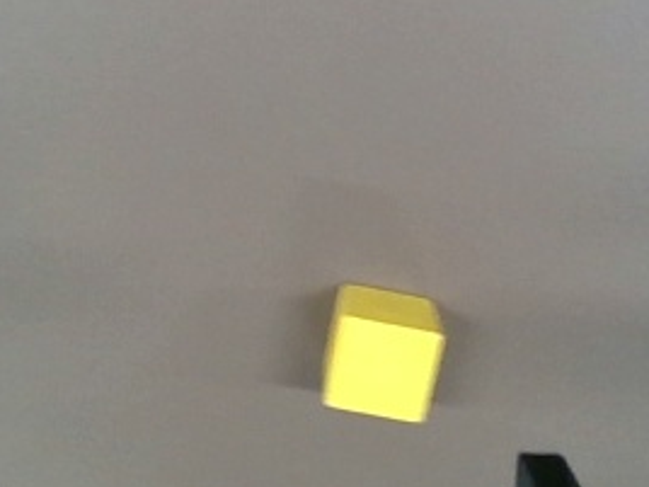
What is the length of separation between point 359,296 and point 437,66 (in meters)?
0.13

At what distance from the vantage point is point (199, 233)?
50.6 centimetres

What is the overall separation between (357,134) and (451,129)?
49 mm

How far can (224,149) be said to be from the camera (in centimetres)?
49.1

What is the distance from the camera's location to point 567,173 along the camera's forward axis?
1.611 ft

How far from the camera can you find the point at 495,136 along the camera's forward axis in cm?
48.6

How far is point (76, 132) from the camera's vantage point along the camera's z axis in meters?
0.49

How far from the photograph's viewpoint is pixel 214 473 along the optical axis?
1.808 ft

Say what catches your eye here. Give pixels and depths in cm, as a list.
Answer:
- block [388, 357]: 47.5 cm

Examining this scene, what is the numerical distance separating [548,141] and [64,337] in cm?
28.4

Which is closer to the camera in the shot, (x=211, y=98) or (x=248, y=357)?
(x=211, y=98)

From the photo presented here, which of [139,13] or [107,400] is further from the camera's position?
[107,400]

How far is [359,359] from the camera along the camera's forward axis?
0.48 m

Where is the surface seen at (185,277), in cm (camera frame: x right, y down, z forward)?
(-7.6, 1.7, 51.4)

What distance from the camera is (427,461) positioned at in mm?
545

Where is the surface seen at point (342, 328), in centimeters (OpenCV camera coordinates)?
(0.9, 4.1, 47.2)

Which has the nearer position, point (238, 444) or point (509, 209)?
point (509, 209)

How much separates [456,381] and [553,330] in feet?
0.20
